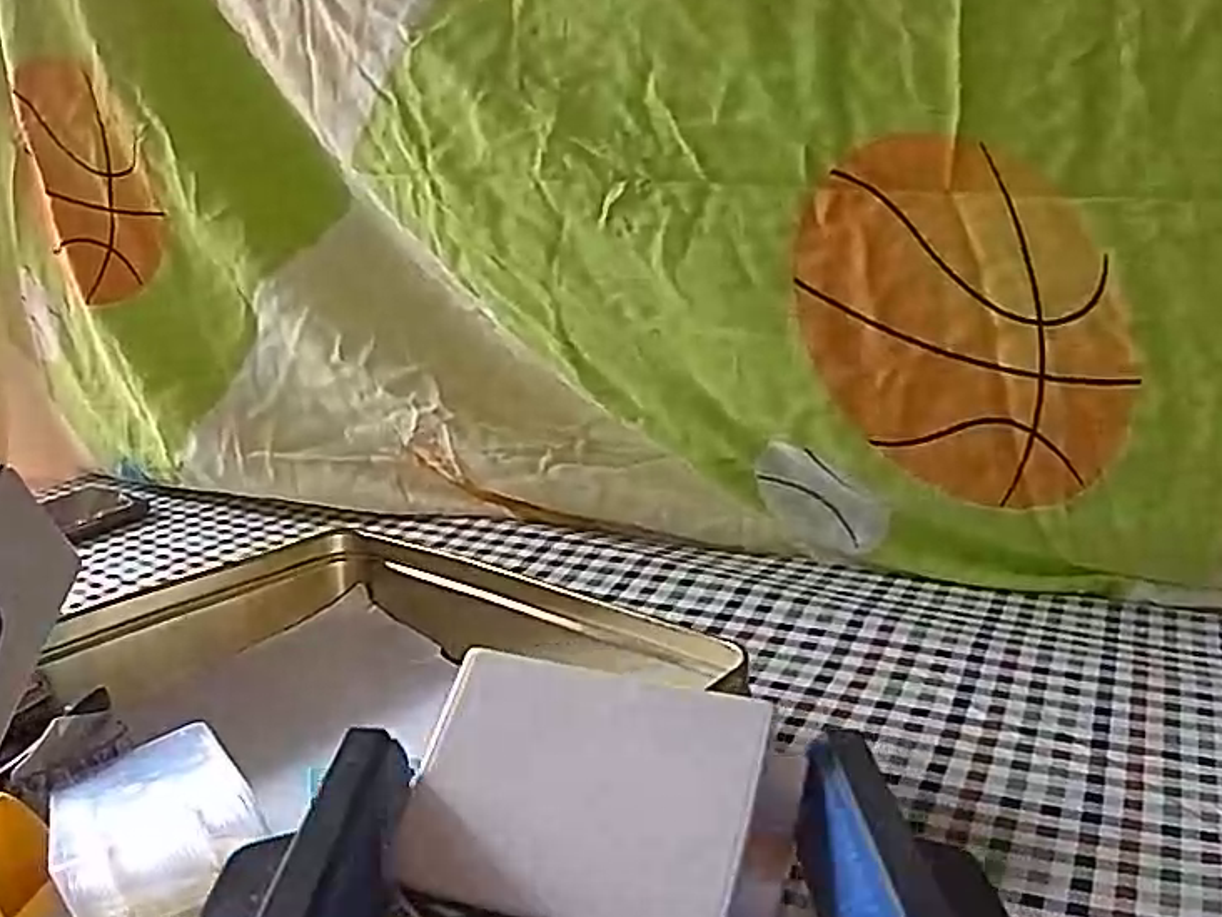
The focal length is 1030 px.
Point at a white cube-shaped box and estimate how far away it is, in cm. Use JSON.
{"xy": [598, 835], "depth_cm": 10.3}
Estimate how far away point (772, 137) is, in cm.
41.6
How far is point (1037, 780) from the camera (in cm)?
30.9
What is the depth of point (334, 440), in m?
0.565
